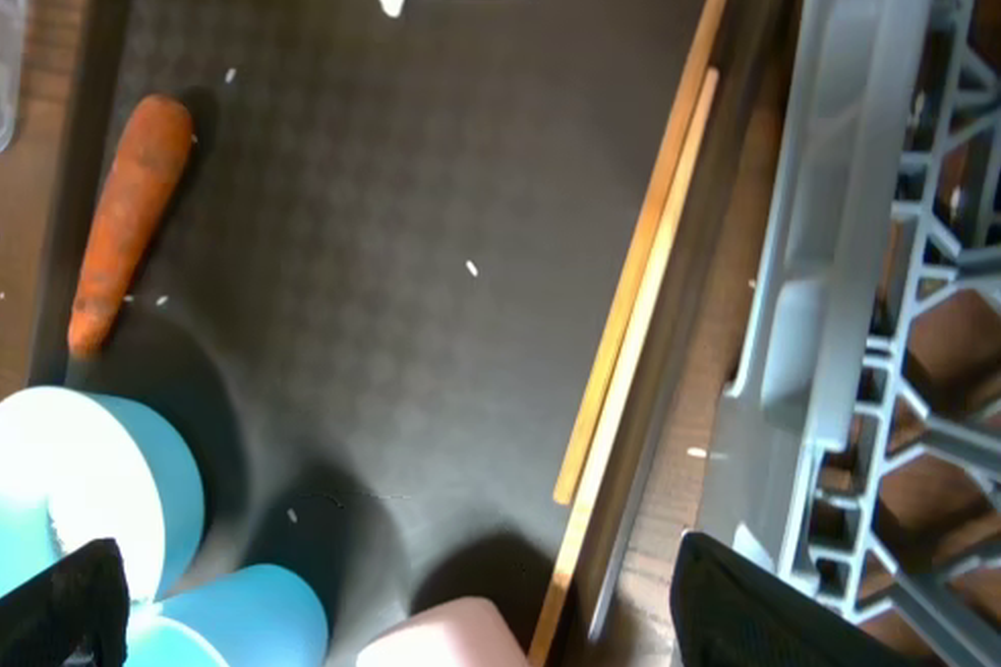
Q1. Am I right that the carrot is wider than 1.1cm? (Y/N)
A1. Y

Q2. Work out whether the carrot or the blue cup @ (228,641) is the more distant one. Answer in a sentence.
A2. Looking at the carrot and the blue cup @ (228,641), the one further back is the carrot.

Q3. In the real world, how long is the carrot in centimetres? Answer in a sentence.
A3. Based on the photo, the length of the carrot is estimated at 13cm.

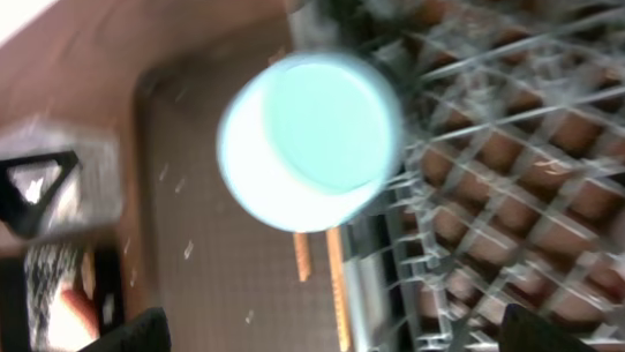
Q4. Am I right that the white bowl @ (309,143) is wider than 29cm? (Y/N)
A4. N

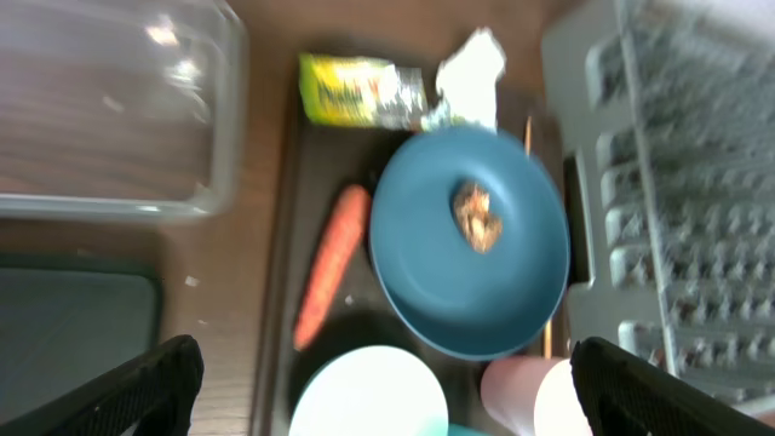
Q5. Am I right that the orange carrot is wider than 1cm? (Y/N)
A5. Y

